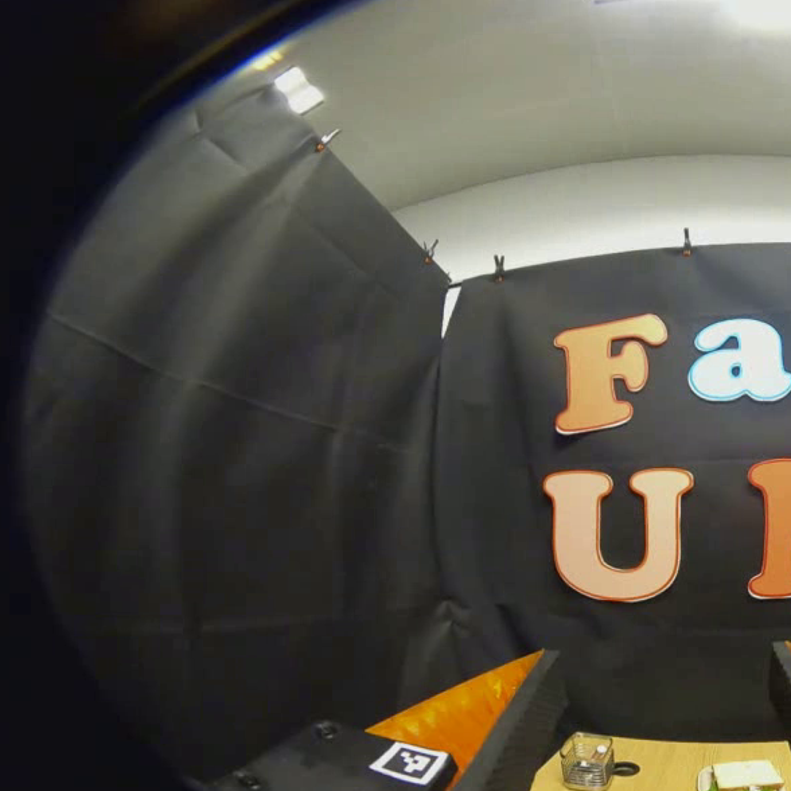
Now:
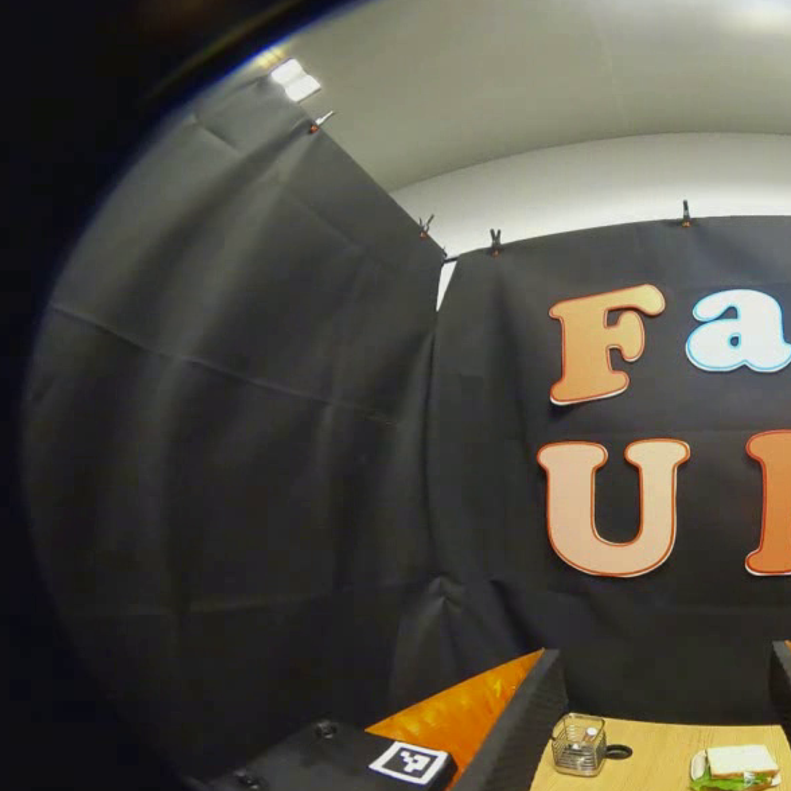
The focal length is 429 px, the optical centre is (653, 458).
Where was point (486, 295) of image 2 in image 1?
[490, 323]
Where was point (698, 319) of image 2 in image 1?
[700, 349]
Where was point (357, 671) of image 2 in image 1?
[366, 693]
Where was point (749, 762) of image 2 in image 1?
[755, 776]
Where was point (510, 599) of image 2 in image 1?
[516, 622]
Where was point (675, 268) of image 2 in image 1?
[677, 297]
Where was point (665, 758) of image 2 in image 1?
[672, 774]
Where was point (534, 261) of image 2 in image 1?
[538, 289]
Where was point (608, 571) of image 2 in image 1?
[614, 595]
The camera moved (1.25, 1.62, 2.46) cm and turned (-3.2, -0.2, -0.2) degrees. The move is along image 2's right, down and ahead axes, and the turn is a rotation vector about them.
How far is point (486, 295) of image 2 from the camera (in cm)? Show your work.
Match in image 1: (490, 323)
Lens distortion: too large to triangulate
Depth ~ 115.0 cm
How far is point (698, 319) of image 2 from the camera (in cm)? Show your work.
Match in image 1: (700, 349)
Lens distortion: too large to triangulate
Depth ~ 100.0 cm
